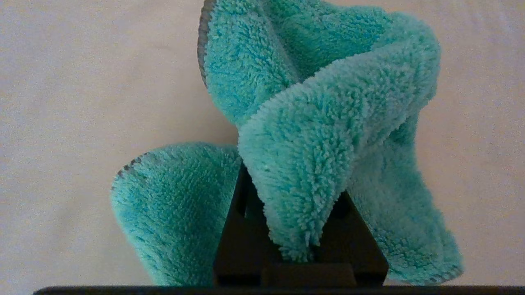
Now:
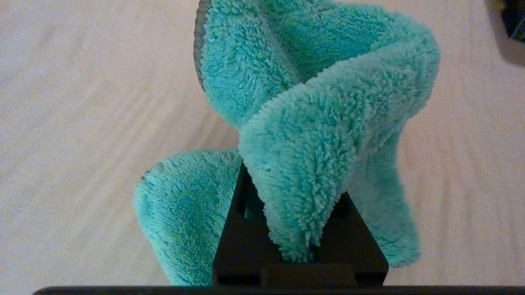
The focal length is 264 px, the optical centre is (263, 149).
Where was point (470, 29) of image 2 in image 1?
out of view
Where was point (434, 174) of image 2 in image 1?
out of view
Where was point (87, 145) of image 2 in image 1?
out of view
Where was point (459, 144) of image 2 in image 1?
out of view
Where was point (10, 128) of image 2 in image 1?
out of view
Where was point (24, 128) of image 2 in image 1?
out of view
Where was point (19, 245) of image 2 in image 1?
out of view
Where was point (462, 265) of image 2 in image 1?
out of view
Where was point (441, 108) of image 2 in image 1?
out of view
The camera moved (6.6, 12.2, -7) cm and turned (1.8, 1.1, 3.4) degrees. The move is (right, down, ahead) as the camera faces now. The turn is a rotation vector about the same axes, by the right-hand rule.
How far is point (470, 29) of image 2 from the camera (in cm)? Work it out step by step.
Match in image 1: out of view, so can't triangulate
Estimated depth ≈ 26.9 cm
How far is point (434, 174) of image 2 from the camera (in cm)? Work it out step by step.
Match in image 1: out of view, so can't triangulate
Estimated depth ≈ 18.5 cm
